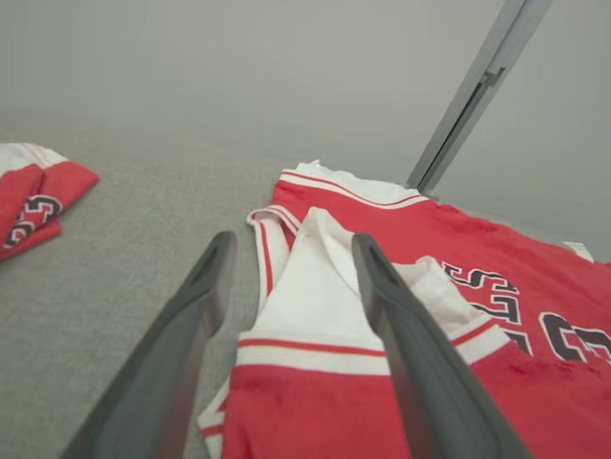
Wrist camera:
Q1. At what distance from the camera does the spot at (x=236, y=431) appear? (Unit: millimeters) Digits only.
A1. 129

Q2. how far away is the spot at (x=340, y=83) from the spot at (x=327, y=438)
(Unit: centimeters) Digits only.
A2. 56

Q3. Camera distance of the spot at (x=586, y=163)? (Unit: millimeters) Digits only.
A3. 626

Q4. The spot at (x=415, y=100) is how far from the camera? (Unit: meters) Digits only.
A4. 0.57

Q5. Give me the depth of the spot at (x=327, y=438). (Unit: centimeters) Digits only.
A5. 13

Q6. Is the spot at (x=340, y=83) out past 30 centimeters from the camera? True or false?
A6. True.

